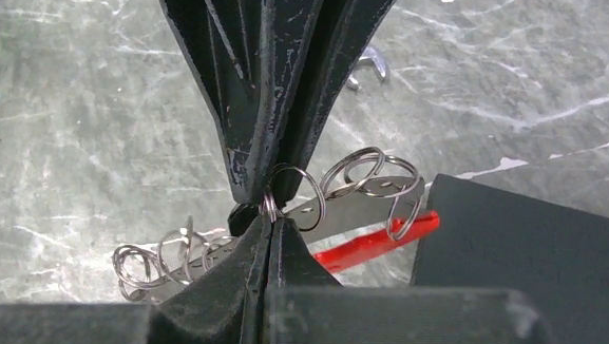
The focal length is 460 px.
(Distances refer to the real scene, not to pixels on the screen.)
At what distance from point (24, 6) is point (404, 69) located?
37.7cm

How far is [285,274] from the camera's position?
3.66 inches

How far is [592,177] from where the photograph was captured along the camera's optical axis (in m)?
0.357

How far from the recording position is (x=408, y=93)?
0.393 meters

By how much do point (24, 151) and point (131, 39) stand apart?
138mm

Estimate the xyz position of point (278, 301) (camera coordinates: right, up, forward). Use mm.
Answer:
(-2, -10, 35)

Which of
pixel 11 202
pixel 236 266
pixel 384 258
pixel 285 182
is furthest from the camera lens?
pixel 11 202

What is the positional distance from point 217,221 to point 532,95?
0.281 m

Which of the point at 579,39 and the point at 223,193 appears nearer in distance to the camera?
the point at 223,193

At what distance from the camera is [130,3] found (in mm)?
444

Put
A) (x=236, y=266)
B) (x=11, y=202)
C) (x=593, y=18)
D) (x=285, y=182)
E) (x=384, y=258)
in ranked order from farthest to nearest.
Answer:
(x=593, y=18) → (x=11, y=202) → (x=384, y=258) → (x=285, y=182) → (x=236, y=266)

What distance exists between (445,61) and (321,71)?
30.9cm

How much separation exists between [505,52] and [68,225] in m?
0.394

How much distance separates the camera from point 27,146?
0.377 meters

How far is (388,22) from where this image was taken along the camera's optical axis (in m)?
0.426

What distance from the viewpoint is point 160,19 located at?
434 millimetres

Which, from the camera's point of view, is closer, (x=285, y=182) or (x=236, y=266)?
(x=236, y=266)

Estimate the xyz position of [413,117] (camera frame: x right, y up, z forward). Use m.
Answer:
(0.090, 0.045, 0.382)

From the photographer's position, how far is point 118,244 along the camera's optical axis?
34.0 cm

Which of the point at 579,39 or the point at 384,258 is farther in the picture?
the point at 579,39

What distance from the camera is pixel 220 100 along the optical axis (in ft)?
0.494

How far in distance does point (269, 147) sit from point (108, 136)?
29.0cm

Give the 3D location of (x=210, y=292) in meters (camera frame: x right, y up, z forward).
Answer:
(-0.017, -0.022, 0.083)
